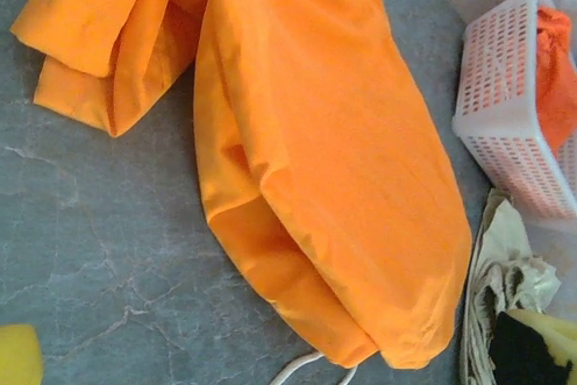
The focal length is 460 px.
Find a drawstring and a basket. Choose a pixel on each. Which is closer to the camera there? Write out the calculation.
Drawstring: at (307, 358), depth: about 33.9 cm
Basket: at (554, 190), depth: about 58.0 cm
Depths: 33.9 < 58.0
Answer: drawstring
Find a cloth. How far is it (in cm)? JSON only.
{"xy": [330, 198], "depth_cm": 28.6}
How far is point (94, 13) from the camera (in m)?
0.203
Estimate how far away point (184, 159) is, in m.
0.283
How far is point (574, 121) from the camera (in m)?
0.727
